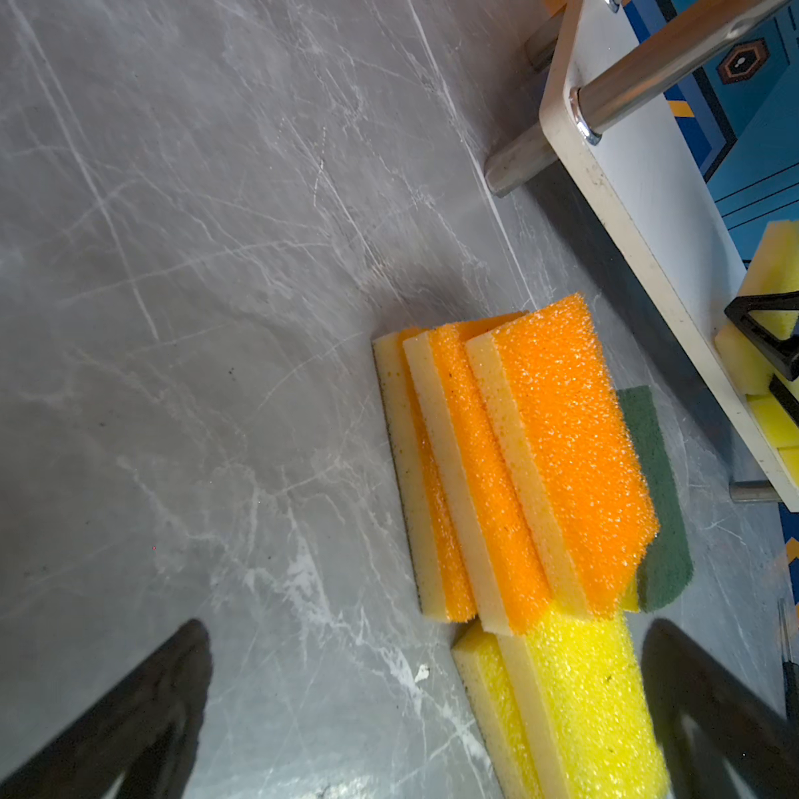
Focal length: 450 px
Prompt: If the image were flipped so that left becomes right, which side of the yellow sponge at (477, 656) would the green-topped sponge at (664, 575) be on, left or right?
Response: left

Prompt: To drag a cursor across this photo from the green-topped sponge at (664, 575) to the yellow sponge at (477, 656), which way would you move the mouse, left or right?
Response: left

